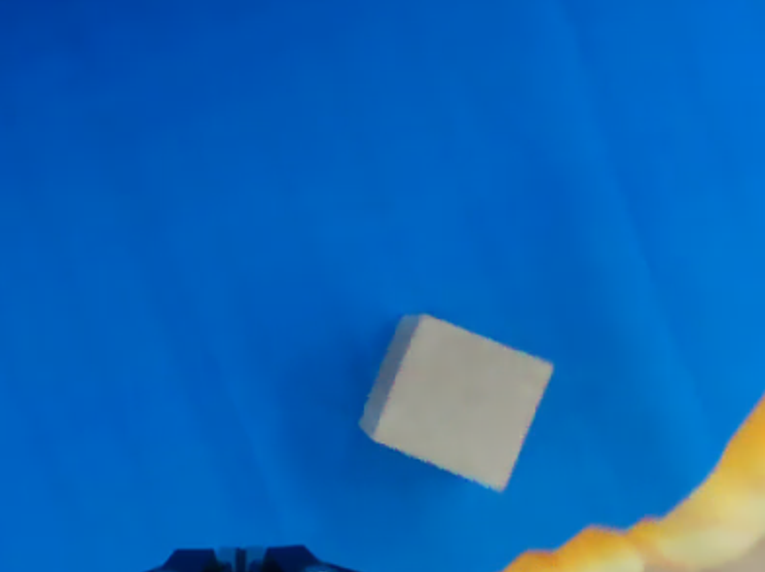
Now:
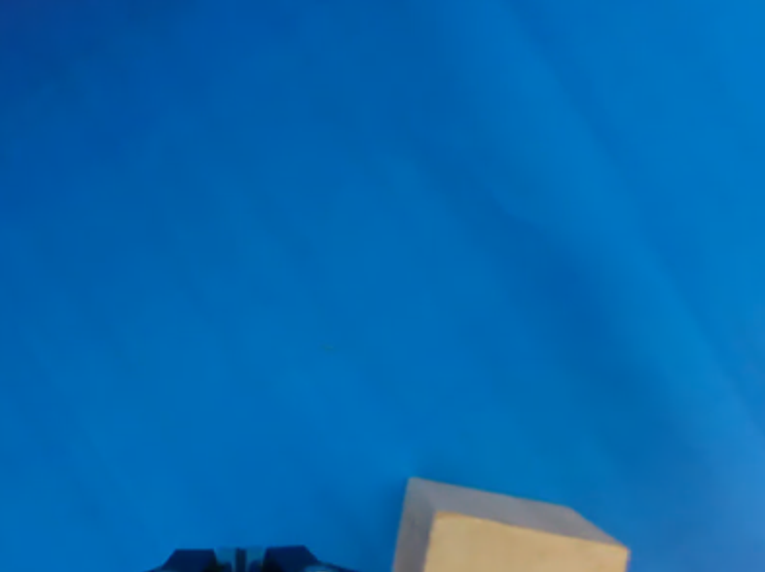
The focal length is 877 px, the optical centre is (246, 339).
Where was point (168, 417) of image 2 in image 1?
[189, 247]
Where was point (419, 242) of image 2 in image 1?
[377, 111]
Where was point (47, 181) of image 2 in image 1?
[97, 71]
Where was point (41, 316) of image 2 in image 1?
[93, 172]
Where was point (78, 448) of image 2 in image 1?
[122, 272]
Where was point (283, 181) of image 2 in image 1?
[275, 68]
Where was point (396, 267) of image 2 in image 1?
[360, 130]
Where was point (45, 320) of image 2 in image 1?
[96, 175]
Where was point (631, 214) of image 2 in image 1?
[535, 87]
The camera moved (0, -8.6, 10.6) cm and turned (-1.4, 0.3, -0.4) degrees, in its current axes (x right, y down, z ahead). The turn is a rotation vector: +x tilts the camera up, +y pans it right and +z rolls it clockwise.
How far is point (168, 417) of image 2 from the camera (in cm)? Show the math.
Match in image 1: (189, 247)
Lens distortion: small
Corrected for the turn = (189, 247) rotated by (1.4, -0.3, 0.4) degrees = (185, 225)
Parallax in y = 225 - 417 = -192 px
Pixels from centre = 225 - 339 = -114 px
Depth = (focal length * move down - pixels from centre * move ahead) / parallax = (877 * (-8.6) - (-114) * 10.6) / (-192) = (-7542.2 - (-1208.4)) / (-192) = -6333.8 / (-192) = 33.0 cm
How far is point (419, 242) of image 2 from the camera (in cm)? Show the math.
Match in image 1: (377, 111)
Lens distortion: small
Corrected for the turn = (377, 111) rotated by (1.4, -0.3, 0.4) degrees = (375, 89)
Parallax in y = 89 - 242 = -153 px
Pixels from centre = 89 - 339 = -250 px
Depth = (focal length * move down - pixels from centre * move ahead) / parallax = (877 * (-8.6) - (-250) * 10.6) / (-153) = (-7542.2 - (-2650)) / (-153) = -4892.2 / (-153) = 32.0 cm
